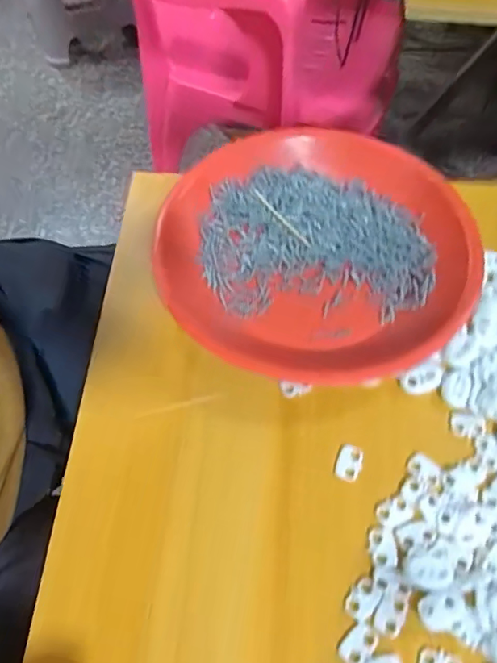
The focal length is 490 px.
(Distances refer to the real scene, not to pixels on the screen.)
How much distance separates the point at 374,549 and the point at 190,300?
0.570 feet

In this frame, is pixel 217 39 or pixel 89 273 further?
pixel 217 39

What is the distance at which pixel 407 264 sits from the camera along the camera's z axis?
1.061 ft

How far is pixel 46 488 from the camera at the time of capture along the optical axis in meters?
0.329

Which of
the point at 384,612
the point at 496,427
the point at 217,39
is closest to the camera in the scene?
the point at 384,612

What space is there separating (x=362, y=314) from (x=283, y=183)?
0.112 metres

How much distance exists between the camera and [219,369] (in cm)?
28.3

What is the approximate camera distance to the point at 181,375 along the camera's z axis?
0.283 metres

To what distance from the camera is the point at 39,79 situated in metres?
1.358

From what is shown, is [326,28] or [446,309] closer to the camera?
[446,309]

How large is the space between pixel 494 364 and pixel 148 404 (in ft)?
0.642

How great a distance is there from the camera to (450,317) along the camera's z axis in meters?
0.279

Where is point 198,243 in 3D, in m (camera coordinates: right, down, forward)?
(-0.032, -0.056, 0.324)

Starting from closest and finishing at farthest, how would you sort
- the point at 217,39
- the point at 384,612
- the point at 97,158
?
the point at 384,612 → the point at 217,39 → the point at 97,158

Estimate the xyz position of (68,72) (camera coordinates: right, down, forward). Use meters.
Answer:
(-0.490, -0.697, 1.403)

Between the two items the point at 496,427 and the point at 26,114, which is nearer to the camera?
the point at 496,427

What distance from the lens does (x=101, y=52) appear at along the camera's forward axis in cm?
145.2

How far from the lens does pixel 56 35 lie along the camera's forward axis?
150.6cm

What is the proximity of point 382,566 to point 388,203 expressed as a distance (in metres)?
0.234

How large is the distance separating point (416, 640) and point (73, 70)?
1559mm

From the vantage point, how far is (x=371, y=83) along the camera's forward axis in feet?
3.261

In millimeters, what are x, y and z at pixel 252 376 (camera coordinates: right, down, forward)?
(2, 26, 280)

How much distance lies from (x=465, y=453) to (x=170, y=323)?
181mm
